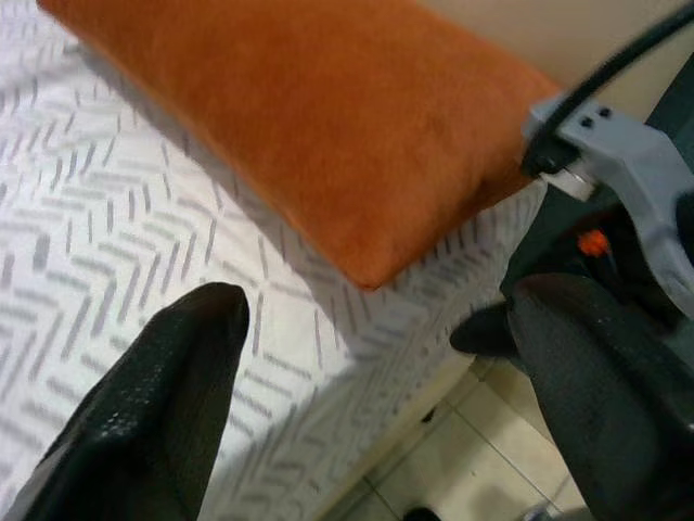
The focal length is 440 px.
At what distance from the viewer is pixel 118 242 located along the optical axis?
311 millimetres

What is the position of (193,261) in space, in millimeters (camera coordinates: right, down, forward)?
(-112, -1, 306)

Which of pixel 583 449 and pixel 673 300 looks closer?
pixel 583 449

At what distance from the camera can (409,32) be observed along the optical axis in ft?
1.00

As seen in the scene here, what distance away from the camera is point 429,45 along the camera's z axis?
30.0 cm

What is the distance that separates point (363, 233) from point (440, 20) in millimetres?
203

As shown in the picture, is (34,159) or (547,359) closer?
(547,359)

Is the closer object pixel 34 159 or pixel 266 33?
pixel 266 33

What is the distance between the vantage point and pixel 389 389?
0.37 metres

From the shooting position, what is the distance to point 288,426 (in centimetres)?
27.2

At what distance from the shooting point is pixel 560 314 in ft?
0.26

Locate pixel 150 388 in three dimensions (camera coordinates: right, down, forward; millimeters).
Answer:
(-28, 18, 60)

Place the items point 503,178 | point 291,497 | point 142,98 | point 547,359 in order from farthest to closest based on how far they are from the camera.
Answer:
point 142,98 → point 291,497 → point 503,178 → point 547,359

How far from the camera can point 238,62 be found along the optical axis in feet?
0.98

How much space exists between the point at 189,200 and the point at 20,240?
0.12 meters

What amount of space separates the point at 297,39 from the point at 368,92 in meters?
0.08

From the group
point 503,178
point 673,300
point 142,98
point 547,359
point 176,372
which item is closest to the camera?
point 176,372

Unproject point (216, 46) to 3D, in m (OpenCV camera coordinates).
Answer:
(-0.099, -0.157, 0.313)

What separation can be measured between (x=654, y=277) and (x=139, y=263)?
11.84 inches

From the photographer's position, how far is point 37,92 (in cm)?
42.8

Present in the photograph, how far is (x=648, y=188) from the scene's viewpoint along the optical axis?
16.6 cm

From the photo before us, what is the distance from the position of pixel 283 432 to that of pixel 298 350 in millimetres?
51

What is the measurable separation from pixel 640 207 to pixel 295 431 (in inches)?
8.90
